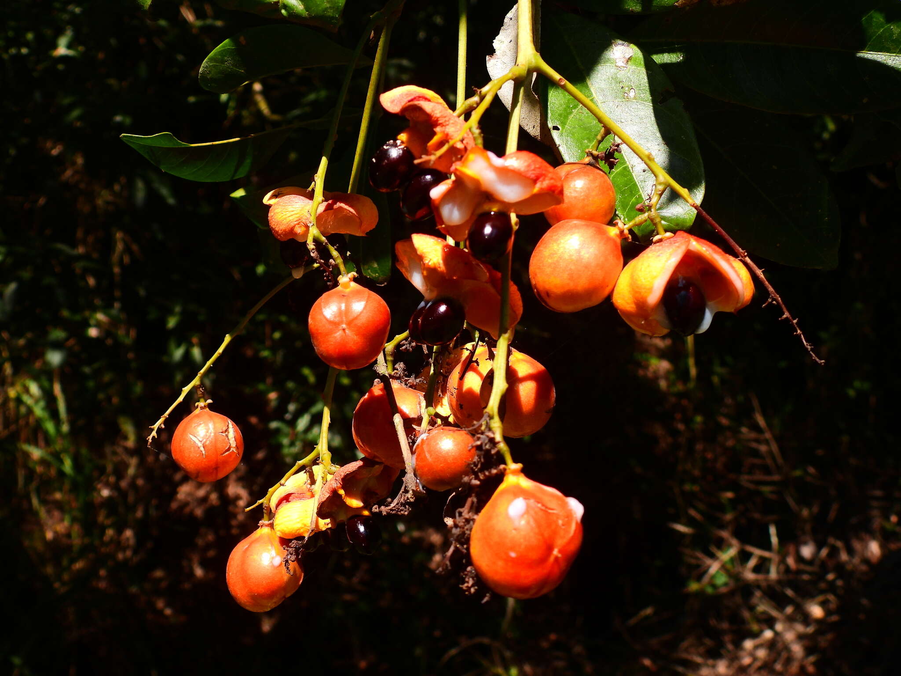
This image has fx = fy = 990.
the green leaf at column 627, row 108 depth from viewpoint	22.3 cm.
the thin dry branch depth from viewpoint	18.6 cm.
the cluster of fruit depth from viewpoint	19.2 cm.
